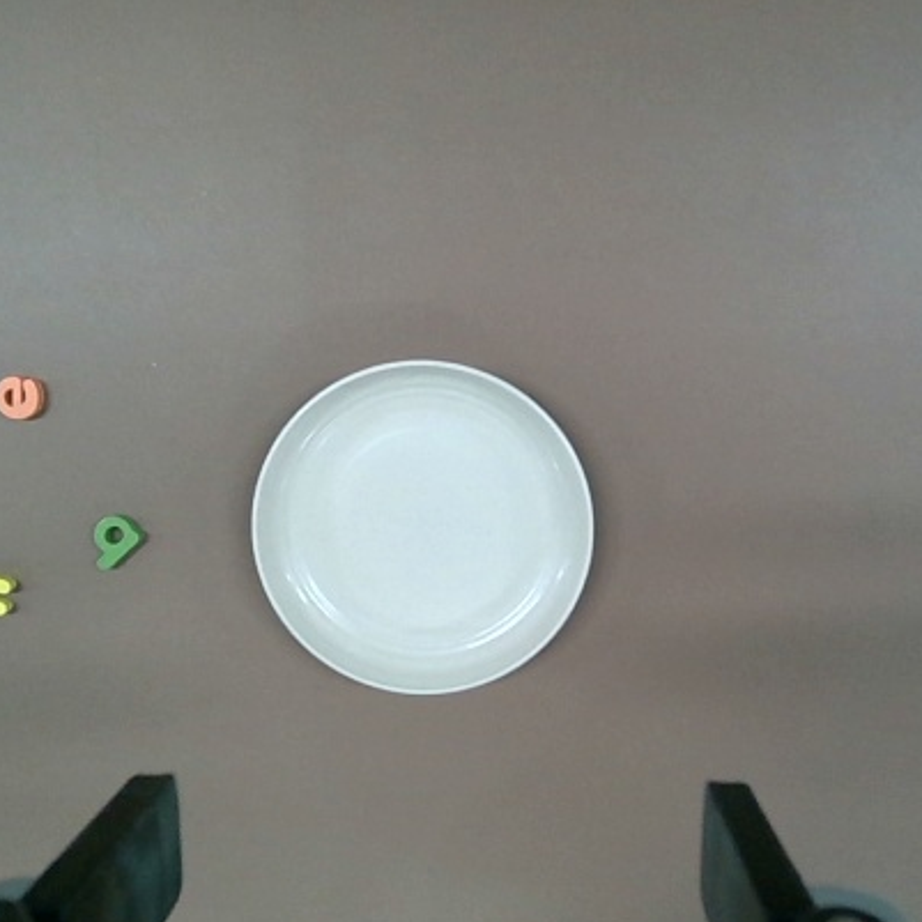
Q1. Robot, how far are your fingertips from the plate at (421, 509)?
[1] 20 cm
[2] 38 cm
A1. 2

